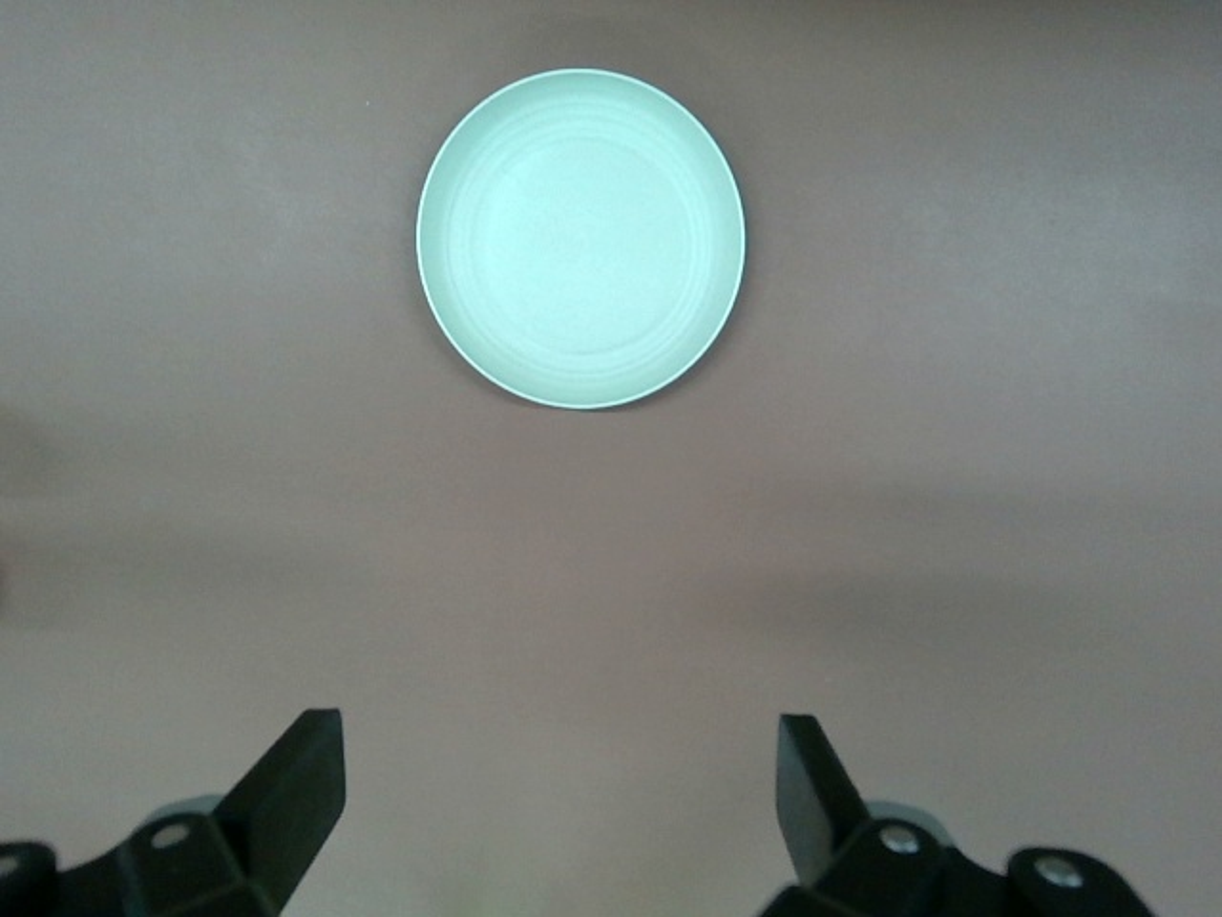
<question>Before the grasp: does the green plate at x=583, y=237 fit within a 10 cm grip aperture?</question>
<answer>nope</answer>
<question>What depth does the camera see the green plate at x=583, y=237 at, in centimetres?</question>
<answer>It's about 53.0 cm away.</answer>
